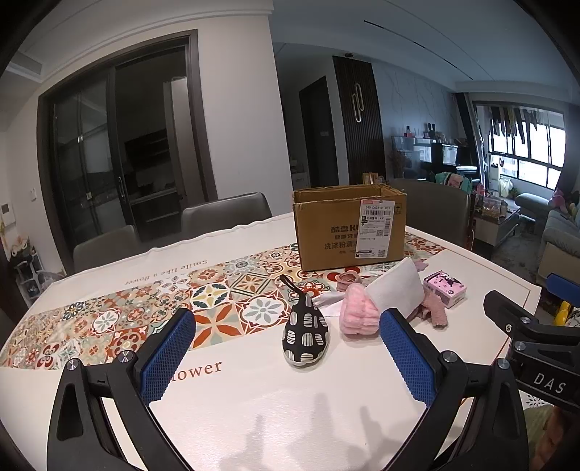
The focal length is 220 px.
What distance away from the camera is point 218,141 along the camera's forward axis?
4.601 ft

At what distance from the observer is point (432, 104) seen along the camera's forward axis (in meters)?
2.778

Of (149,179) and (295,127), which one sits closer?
(149,179)

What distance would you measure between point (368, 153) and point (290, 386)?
304.1 cm

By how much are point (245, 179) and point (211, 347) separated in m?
1.440

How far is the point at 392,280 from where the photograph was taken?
267 mm

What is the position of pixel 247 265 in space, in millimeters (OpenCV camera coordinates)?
(-96, 47, 535)

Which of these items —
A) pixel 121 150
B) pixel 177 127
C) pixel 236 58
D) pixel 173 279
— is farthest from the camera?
pixel 121 150

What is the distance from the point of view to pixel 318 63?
2344 mm

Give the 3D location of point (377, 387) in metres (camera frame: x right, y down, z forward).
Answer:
(0.104, 0.163, 0.207)

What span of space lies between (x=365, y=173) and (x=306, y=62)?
1.862 meters

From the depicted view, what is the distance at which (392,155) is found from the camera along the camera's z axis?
9.200ft

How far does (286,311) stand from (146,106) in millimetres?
3850

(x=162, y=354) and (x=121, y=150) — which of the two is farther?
(x=121, y=150)

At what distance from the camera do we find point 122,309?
400 millimetres

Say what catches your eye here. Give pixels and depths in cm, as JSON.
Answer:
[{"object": "open cardboard box", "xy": [350, 226], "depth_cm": 42.2}, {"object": "patterned runner", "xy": [145, 312], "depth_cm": 39.2}, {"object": "small pink printed box", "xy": [445, 288], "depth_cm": 29.9}, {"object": "white cloth square", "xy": [397, 292], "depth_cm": 26.5}]

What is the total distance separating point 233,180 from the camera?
1546mm

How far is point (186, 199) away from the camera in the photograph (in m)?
1.679
